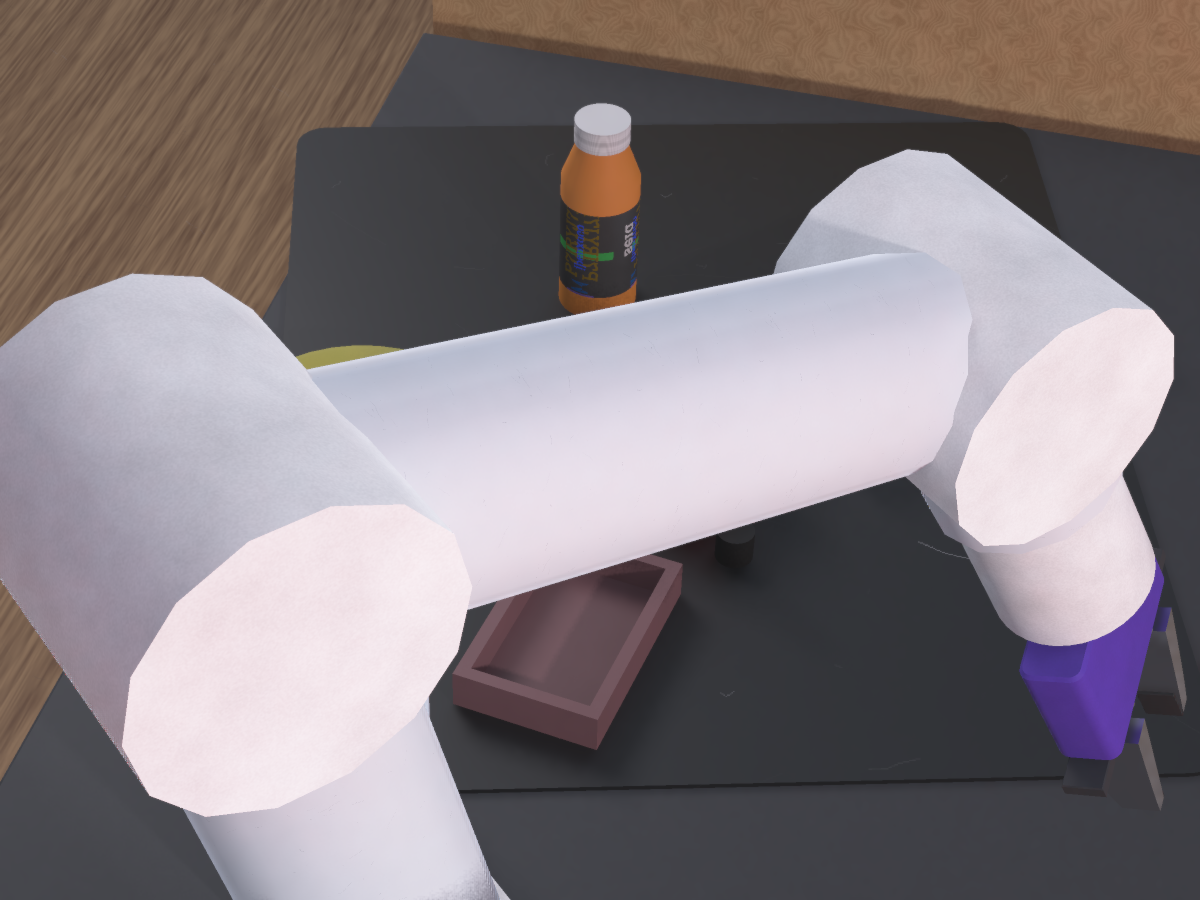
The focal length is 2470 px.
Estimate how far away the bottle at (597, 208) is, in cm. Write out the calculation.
True size ≈ 4.2 cm
Edge pixels: (560, 208), (639, 209)
Apparent size = √((639 − 560)² + (209 − 208)²) = 79 px
Distance = focal length × true size / apparent size = 2470 × 4.2 / 79 = 131.3 cm
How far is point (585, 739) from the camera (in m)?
1.129
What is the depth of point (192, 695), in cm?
56.4
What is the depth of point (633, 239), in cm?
134.2
